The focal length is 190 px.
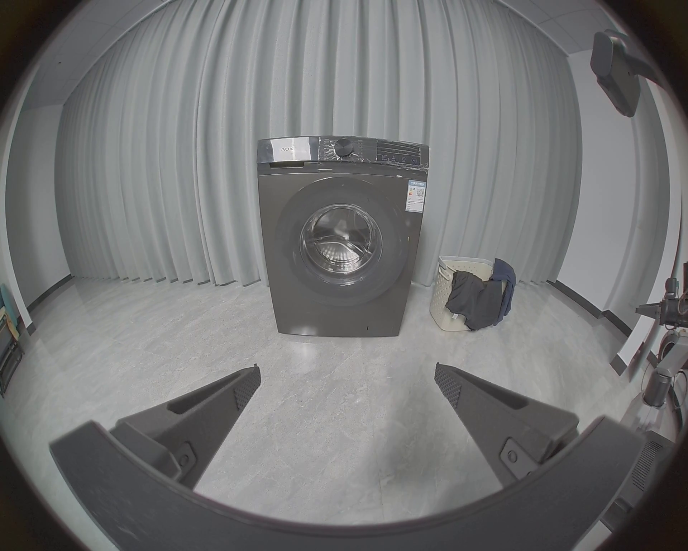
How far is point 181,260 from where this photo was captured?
47.63 inches

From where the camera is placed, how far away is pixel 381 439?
46.5 cm

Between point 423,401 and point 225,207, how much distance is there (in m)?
1.490

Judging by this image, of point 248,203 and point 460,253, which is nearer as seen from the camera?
point 248,203

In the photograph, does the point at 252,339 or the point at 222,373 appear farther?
the point at 252,339

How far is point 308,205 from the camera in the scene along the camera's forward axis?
0.601 meters

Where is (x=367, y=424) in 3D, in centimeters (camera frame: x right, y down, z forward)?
(7.9, 49.5, 51.3)

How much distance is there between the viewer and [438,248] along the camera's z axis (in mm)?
1236

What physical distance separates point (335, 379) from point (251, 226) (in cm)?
108.2

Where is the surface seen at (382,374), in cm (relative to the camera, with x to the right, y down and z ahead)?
(15.8, 40.6, 70.3)

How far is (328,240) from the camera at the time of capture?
0.672 meters

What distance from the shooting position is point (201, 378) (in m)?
0.600

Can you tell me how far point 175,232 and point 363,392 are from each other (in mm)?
1630

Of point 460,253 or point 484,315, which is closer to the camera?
point 484,315

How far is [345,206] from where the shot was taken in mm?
611

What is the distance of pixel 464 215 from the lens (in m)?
1.131

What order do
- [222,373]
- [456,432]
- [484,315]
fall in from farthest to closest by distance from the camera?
1. [484,315]
2. [222,373]
3. [456,432]

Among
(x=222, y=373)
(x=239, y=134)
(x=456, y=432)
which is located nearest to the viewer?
(x=456, y=432)

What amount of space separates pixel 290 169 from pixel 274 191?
0.092 meters

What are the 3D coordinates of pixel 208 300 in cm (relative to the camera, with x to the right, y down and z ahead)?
(-92.5, 17.4, 110.3)

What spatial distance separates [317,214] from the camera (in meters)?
0.631

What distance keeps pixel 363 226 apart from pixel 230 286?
116.8 cm

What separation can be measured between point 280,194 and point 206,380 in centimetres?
79.1
